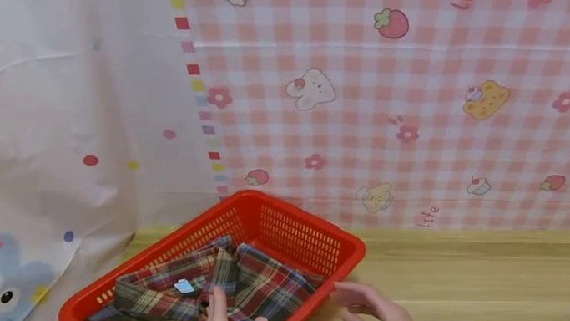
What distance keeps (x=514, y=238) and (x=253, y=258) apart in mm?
476

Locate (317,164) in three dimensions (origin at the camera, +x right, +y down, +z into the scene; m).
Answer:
(0.056, 0.007, 0.707)

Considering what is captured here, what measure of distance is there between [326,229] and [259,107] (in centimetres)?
23.2

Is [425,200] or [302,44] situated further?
[425,200]

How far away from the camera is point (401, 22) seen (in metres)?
0.541

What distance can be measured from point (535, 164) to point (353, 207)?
0.321 m

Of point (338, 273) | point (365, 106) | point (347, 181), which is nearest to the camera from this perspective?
point (338, 273)

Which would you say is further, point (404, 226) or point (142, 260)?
point (404, 226)

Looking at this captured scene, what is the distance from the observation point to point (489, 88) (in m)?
0.580

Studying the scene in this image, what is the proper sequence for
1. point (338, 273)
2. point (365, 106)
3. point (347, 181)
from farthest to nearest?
point (347, 181) → point (365, 106) → point (338, 273)

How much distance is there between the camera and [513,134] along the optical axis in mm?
620

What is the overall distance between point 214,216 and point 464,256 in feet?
1.463

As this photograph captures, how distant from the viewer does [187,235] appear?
674 millimetres

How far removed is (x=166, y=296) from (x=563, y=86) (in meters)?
0.653

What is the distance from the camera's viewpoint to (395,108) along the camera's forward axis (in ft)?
2.039

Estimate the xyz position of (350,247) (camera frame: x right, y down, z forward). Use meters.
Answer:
(0.097, 0.145, 0.609)

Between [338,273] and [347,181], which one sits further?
[347,181]

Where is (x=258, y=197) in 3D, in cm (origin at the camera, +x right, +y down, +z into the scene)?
(-4.5, 7.1, 72.8)

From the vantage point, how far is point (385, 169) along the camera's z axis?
2.268ft

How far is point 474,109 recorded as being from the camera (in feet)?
1.973

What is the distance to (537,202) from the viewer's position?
689 millimetres

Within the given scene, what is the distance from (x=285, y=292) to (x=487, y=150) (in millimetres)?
407

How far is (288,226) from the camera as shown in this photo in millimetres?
711
